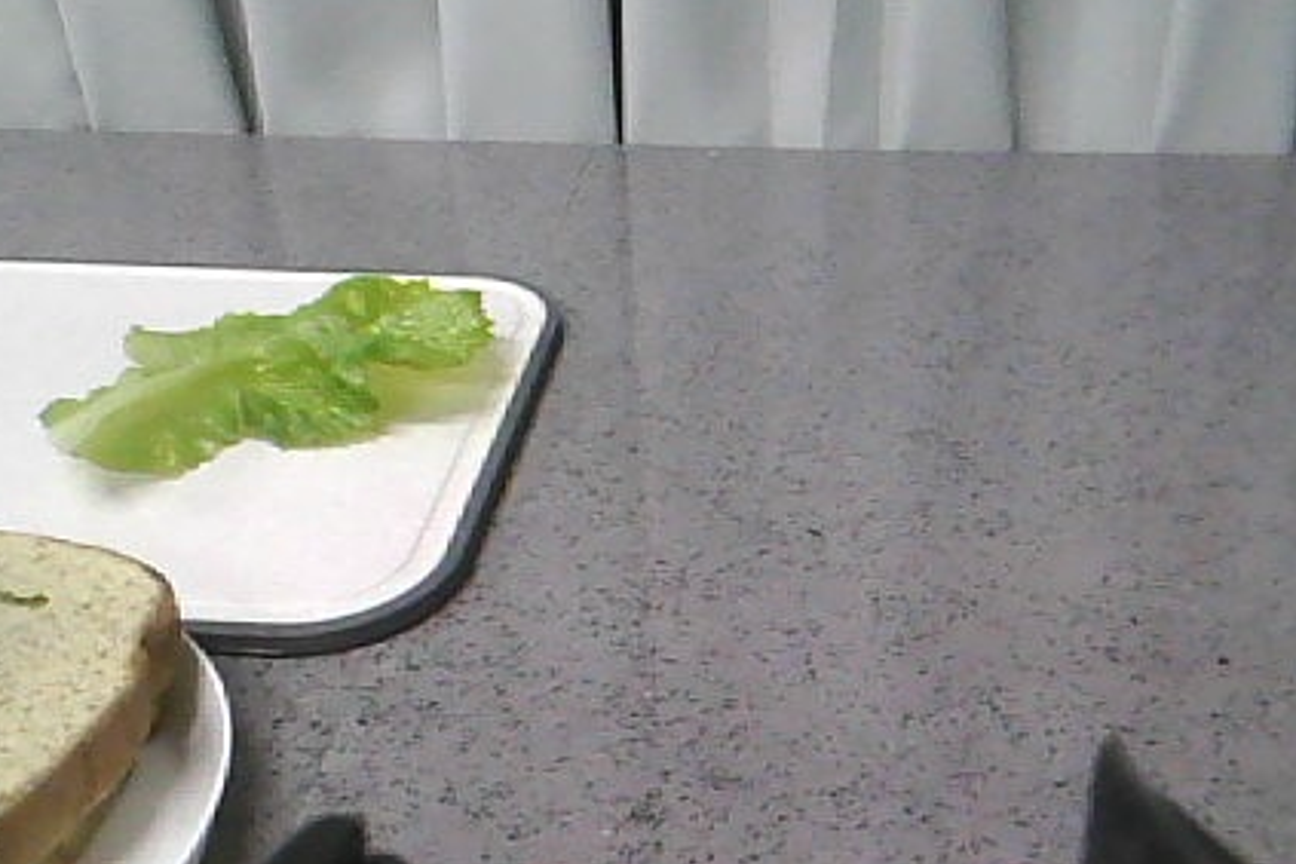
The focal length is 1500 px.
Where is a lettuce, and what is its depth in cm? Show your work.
Pixel: (295, 381)
Endpoints: (50, 431), (491, 326)
Size in pixels = √((491 - 50)² + (431 - 326)²) = 453 px
Real size ≈ 15.0 cm
Distance from the camera = focal length × real size / size in pixels = 1500 × 15.0 / 453 = 49.7 cm
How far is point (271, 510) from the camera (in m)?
0.48
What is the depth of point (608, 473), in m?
0.51
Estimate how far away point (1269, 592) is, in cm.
44.6
